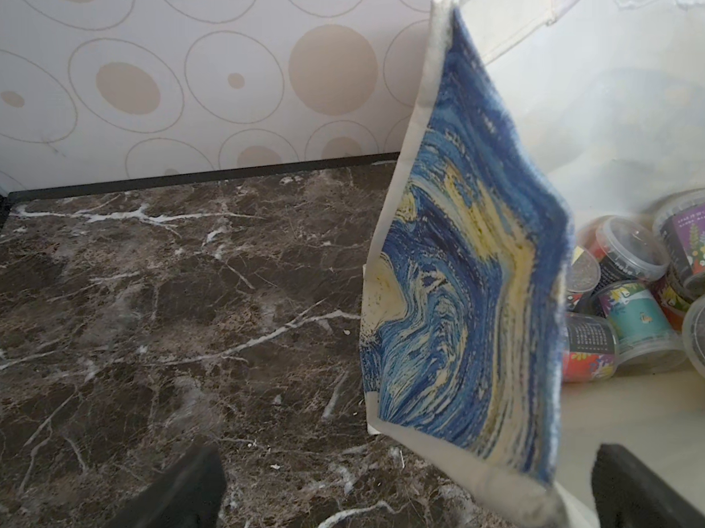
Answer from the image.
the canvas bag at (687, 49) distance from fingertips = 30.1cm
